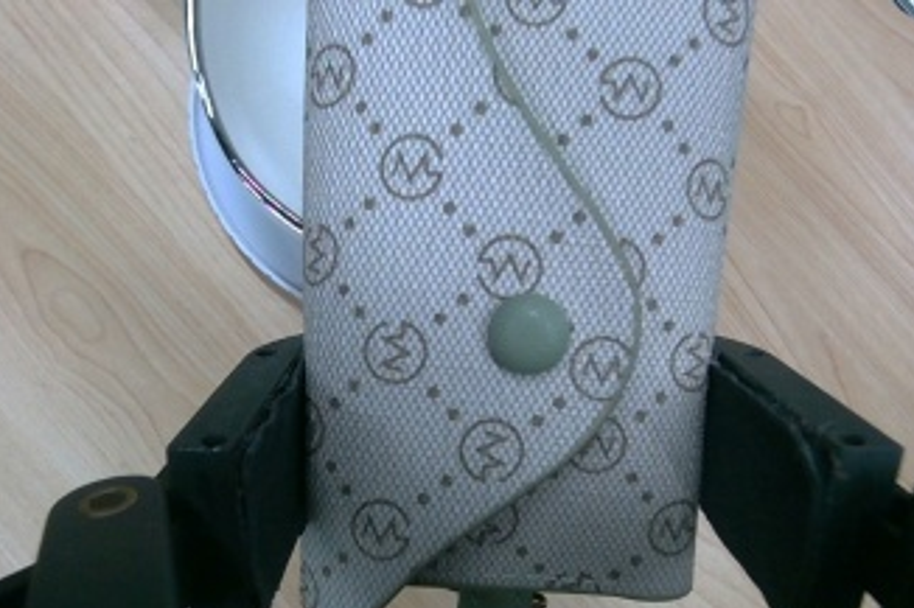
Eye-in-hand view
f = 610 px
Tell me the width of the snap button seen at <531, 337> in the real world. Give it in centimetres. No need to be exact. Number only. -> 1
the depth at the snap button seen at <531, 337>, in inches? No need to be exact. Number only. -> 3
